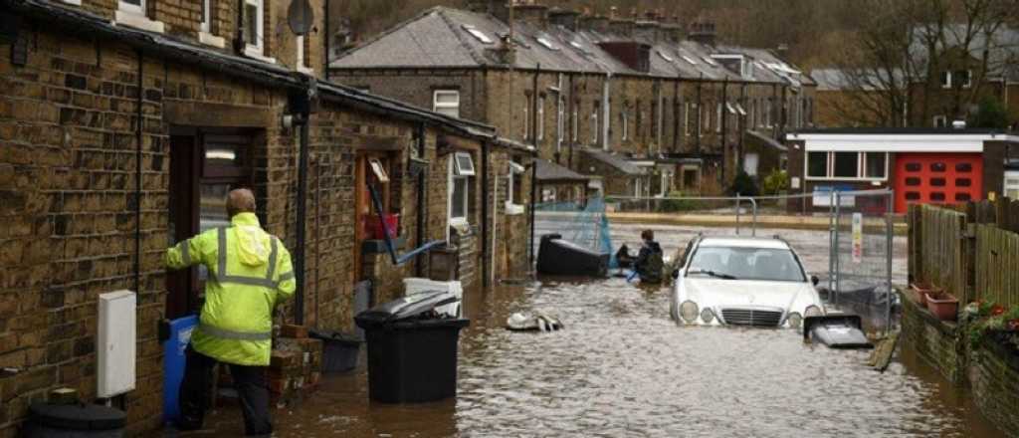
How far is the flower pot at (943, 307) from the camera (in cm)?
1646.9
